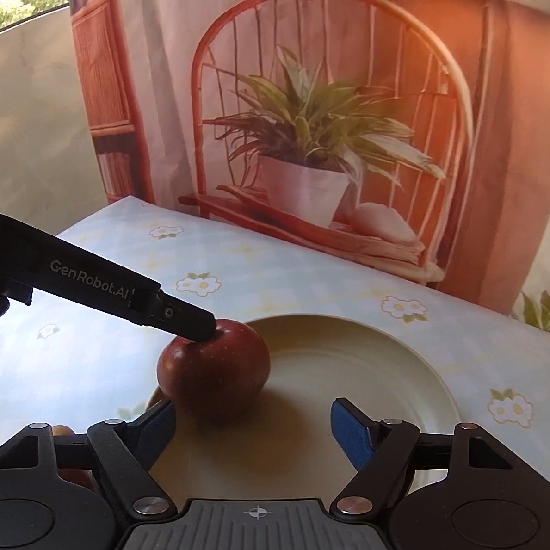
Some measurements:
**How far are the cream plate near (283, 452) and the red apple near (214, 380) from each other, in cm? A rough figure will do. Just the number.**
6

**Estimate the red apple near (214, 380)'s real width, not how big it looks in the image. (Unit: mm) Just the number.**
65

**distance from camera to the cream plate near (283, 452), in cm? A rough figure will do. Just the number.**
20

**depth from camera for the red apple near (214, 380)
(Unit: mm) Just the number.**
185

